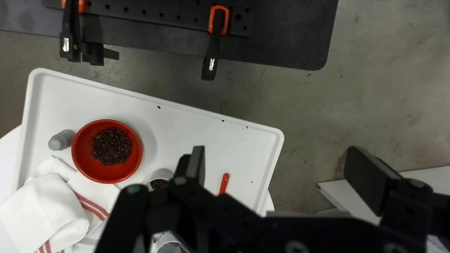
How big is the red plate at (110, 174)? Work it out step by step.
True size ≈ 16.4 cm
Opposite edges: (106, 119), (106, 183)
Size in the image = 183 - 119 = 64 px
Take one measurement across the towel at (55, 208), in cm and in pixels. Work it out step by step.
True size ≈ 20.2 cm
Opposite edges: (26, 180), (85, 236)
Size in the image = √((85 - 26)² + (236 - 180)²) = 81 px
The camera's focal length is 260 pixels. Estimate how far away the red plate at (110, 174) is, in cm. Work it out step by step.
Depth = focal length · true size / size in the image = 260 · 16.4 / 64 = 66.6 cm
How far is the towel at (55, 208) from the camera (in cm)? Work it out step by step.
Depth = focal length · true size / size in the image = 260 · 20.2 / 81 = 64.8 cm
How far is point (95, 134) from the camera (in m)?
0.669
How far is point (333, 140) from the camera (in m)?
1.642
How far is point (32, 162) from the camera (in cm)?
67.1
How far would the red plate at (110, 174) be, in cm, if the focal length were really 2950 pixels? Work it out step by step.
Depth = focal length · true size / size in the image = 2950 · 16.4 / 64 = 755.9 cm
